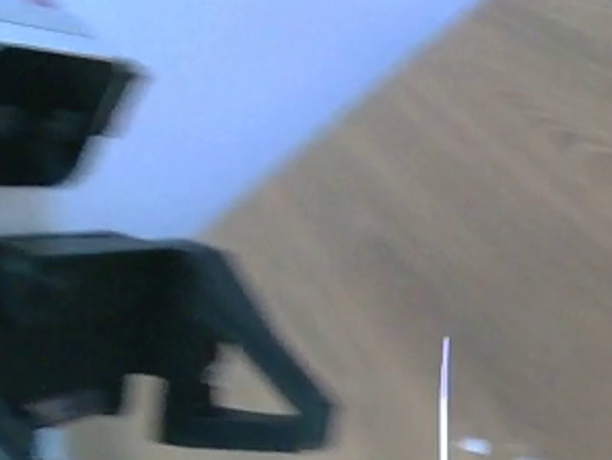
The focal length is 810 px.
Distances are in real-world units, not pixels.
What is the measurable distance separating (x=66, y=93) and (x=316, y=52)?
1.635 ft

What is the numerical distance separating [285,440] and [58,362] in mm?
71

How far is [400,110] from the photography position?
0.65m

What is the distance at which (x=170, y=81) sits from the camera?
2.220ft

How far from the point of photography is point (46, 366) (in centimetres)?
24.8

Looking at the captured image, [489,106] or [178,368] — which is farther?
[489,106]

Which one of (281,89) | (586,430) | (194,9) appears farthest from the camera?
(281,89)

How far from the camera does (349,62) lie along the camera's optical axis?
715mm

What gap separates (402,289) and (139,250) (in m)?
0.28

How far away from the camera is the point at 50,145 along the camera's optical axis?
9.05 inches

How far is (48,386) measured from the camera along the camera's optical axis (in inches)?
9.88

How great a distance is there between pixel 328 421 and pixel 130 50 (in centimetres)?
48.5

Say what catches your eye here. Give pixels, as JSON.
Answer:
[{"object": "credit card", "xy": [446, 434]}]

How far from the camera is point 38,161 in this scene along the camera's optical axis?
231mm

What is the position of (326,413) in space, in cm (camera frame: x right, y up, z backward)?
(0.6, -5.3, -23.2)

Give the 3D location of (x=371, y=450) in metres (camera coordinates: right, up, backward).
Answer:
(0.037, -0.123, -0.444)

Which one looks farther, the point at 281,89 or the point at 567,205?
the point at 281,89

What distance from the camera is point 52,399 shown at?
0.835 ft
